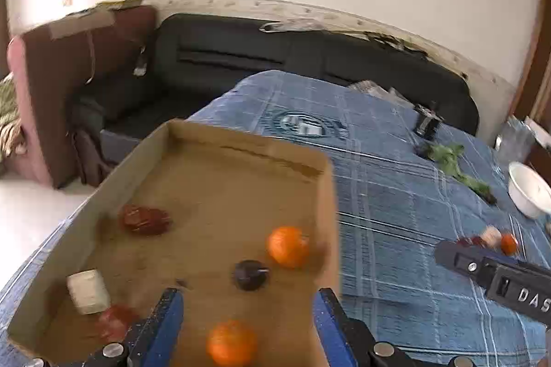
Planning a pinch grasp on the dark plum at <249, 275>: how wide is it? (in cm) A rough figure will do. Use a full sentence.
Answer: The estimated width of the dark plum at <249, 275> is 3 cm.
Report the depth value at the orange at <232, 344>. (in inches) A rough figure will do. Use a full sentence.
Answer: The orange at <232, 344> appears at a camera distance of 6 in.
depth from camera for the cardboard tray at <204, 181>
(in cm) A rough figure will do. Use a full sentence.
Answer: The estimated depth of the cardboard tray at <204, 181> from the camera is 30 cm.
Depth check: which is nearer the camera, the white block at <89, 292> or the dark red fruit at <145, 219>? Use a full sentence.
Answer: Measured from the camera, the closer of the white block at <89, 292> and the dark red fruit at <145, 219> is the white block.
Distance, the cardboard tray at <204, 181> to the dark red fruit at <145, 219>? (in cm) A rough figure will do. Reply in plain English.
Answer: Straight-line distance, the cardboard tray at <204, 181> to the dark red fruit at <145, 219>: 9 cm.
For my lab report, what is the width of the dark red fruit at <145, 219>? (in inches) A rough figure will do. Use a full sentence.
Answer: The physical width of the dark red fruit at <145, 219> comes out to 1 in.
